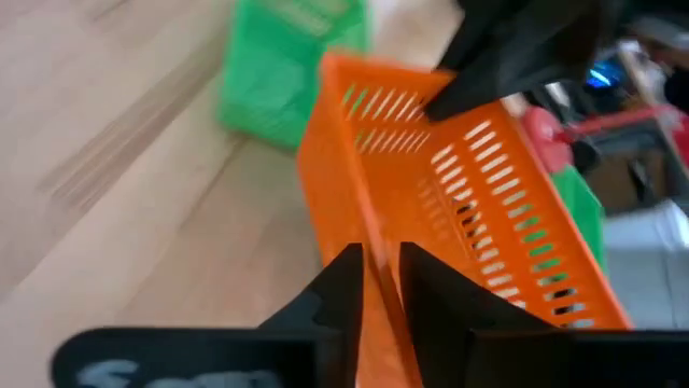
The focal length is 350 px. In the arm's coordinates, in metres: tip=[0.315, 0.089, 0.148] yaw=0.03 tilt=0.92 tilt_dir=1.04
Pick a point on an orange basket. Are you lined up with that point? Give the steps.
Orange basket: at (438, 184)
Going straight down, the gripper lands at: (226, 296)
Gap right in the image ≈ 0.075 m
Gap up in the image ≈ 0.056 m
Image right, in the arm's axes = (cos(yaw), sin(yaw)) = (cos(0.03), sin(0.03)) = (1.000, 0.030)
Image up, in the arm's axes = (-sin(yaw), cos(yaw)) = (-0.030, 1.000)
Move = gap right × image right + gap up × image up = 0.075 × (1.000, 0.030) + 0.056 × (-0.030, 1.000) = (0.073, 0.058) m
Goal = tip + move = (0.315, 0.089) + (0.073, 0.058) = (0.388, 0.147) m
Distance to move = √(0.073² + 0.058²) = 0.093 m
Lined up (within 0.02 m)? 0.093 ≥ 0.02, so no
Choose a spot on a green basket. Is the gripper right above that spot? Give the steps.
Green basket: at (285, 30)
Going straight down, the gripper lands at: (226, 296)
Gap right in the image ≈ 0.019 m
Gap up in the image ≈ 0.233 m
Image right, in the arm's axes = (cos(yaw), sin(yaw)) = (cos(0.03), sin(0.03)) = (1.000, 0.030)
Image up, in the arm's axes = (-sin(yaw), cos(yaw)) = (-0.030, 1.000)
Move = gap right × image right + gap up × image up = 0.019 × (1.000, 0.030) + 0.233 × (-0.030, 1.000) = (0.012, 0.234) m
Goal = tip + move = (0.315, 0.089) + (0.012, 0.234) = (0.327, 0.323) m
Distance to move = √(0.012² + 0.234²) = 0.234 m
Lined up (within 0.02 m)? 0.234 ≥ 0.02, so no
